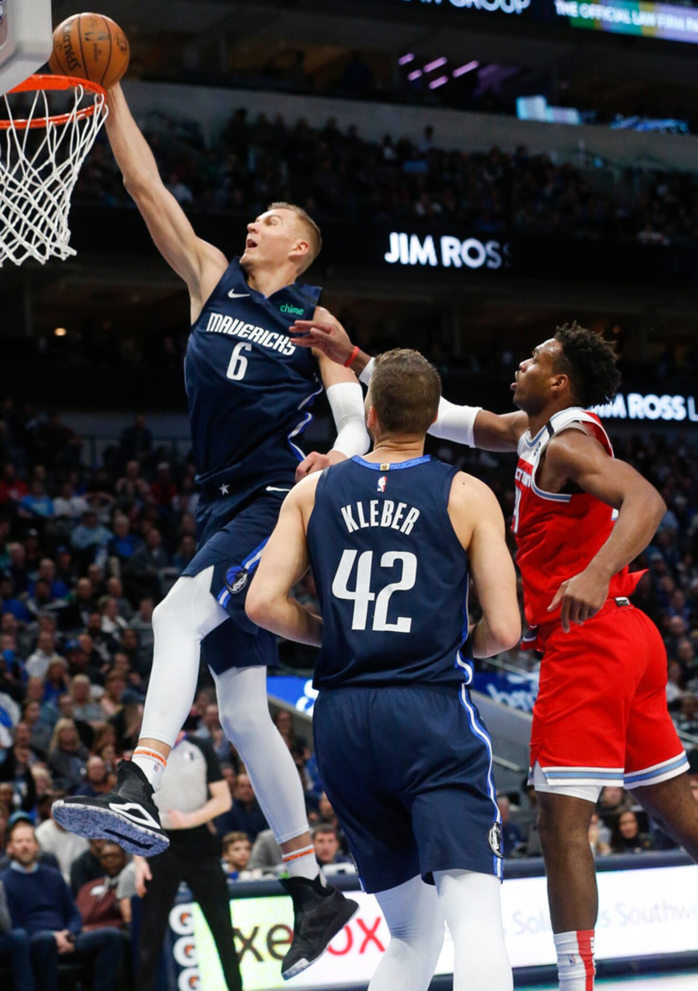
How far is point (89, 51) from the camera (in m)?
5.105
